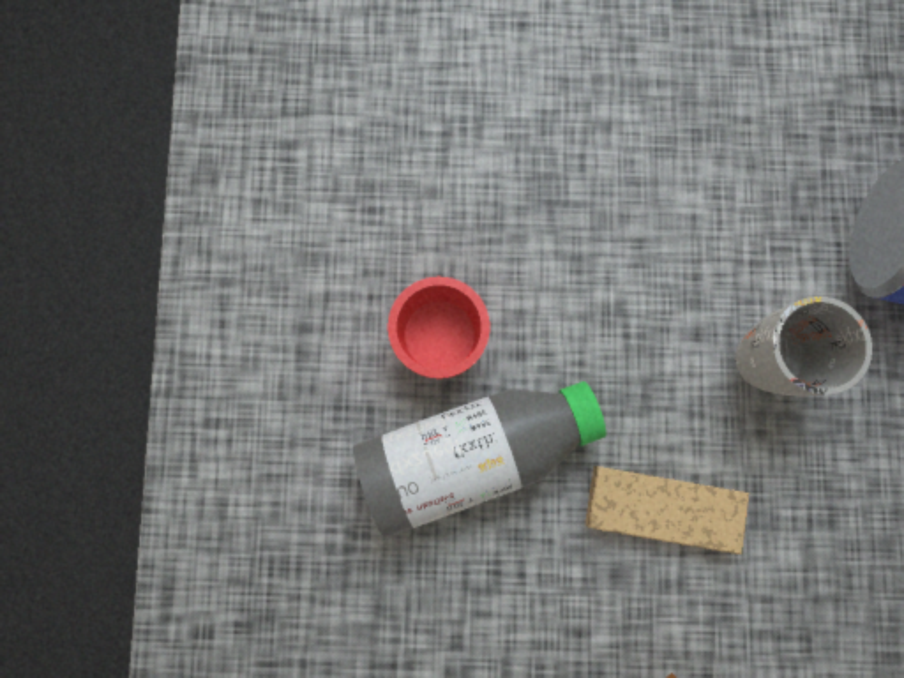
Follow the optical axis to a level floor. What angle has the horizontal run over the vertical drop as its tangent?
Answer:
8°.
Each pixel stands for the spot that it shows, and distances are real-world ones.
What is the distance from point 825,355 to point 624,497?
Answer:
5 inches.
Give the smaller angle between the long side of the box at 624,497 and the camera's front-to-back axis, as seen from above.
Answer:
81°.
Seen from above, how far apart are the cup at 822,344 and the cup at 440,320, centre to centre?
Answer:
7 inches.
